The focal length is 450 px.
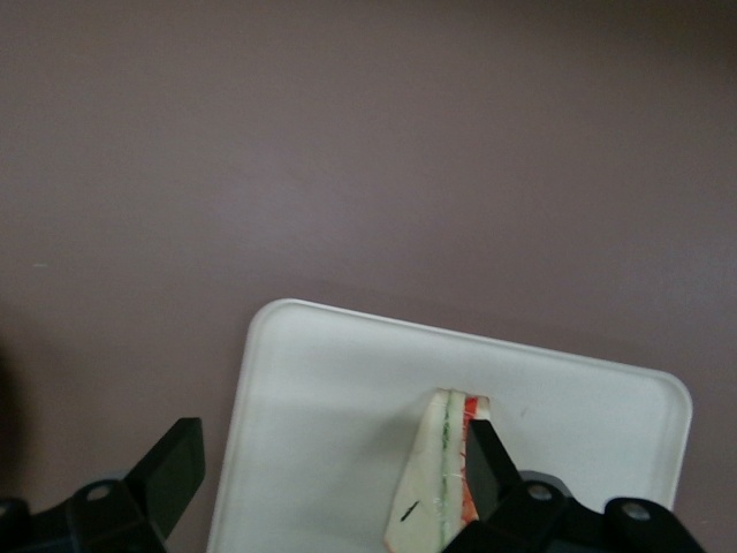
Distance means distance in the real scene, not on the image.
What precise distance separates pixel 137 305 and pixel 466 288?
27.7cm

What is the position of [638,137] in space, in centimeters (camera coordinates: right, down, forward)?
(22.8, -12.4, 37.9)

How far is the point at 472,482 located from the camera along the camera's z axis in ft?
0.442

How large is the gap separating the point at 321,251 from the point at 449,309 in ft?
0.387

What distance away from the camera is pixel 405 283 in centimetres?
37.6

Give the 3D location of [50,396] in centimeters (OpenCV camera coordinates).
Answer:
(-26.9, 9.6, 37.1)

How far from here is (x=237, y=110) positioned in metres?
0.372

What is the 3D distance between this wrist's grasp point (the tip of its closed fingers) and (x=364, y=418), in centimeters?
22.0

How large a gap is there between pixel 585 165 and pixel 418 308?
187 millimetres

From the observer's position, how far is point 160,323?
1.223ft

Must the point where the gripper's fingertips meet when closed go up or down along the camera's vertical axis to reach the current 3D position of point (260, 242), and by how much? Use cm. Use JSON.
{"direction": "up", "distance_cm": 8.6}

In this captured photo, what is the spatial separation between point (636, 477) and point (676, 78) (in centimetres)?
34.3

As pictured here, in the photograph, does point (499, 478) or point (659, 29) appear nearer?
point (499, 478)

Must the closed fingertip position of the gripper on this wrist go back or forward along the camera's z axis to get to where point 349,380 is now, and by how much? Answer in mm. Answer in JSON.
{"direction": "forward", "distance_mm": 210}

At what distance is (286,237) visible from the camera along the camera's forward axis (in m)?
0.374

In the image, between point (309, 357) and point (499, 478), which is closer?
point (499, 478)

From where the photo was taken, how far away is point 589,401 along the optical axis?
0.380 meters

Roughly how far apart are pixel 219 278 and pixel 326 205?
0.355 ft

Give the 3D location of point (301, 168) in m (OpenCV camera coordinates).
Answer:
(-0.059, -0.095, 0.374)

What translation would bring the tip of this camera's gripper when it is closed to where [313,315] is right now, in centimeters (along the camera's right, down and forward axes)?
(-3.6, -2.5, 20.8)

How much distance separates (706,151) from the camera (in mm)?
381

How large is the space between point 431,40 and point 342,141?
11.3 centimetres

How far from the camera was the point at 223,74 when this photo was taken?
1.219 feet

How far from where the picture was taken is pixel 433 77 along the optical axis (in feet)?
1.231
